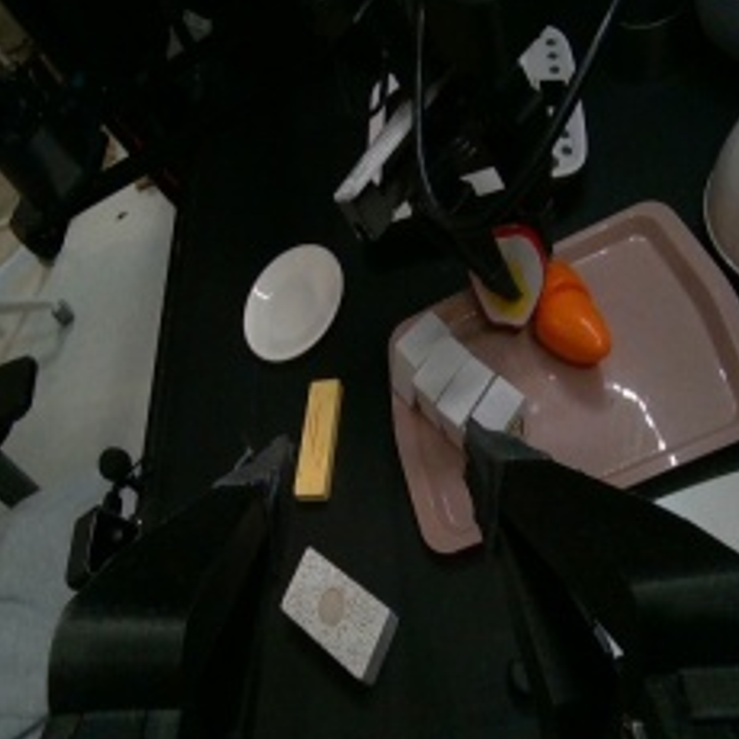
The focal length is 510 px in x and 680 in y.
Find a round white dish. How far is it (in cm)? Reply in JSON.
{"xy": [287, 303], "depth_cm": 52.1}
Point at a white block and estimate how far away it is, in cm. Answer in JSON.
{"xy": [342, 612], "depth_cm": 34.7}
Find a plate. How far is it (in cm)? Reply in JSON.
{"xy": [650, 387], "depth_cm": 34.4}
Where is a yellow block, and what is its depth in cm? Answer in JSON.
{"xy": [316, 435], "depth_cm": 43.1}
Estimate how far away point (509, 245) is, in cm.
35.5
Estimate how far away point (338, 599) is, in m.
0.35
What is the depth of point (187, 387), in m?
0.53
